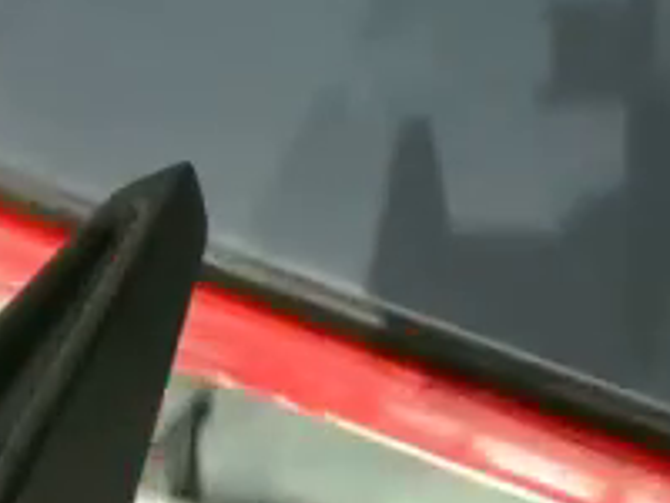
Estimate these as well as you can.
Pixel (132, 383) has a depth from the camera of 11 centimeters.
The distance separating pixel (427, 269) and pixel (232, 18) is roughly 7 centimeters.
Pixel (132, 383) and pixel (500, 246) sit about 14 centimeters from each other.
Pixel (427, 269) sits 24 centimeters from the camera.
